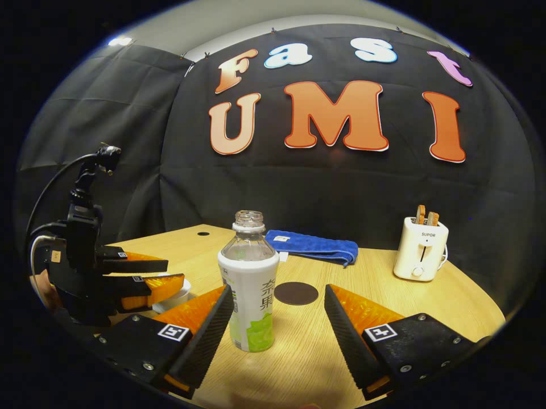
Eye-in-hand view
Prompt: Tell me the distance from the viewpoint to the bottle at (252, 296).
Response: 0.154 m

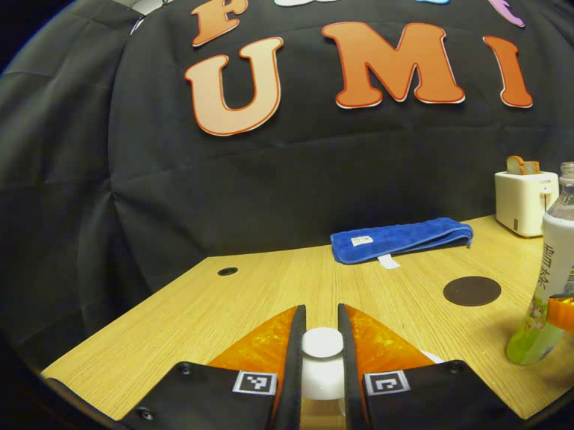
Prompt: Tell me the distance from the viewpoint to the coaster at (472, 291).
Response: 0.277 m

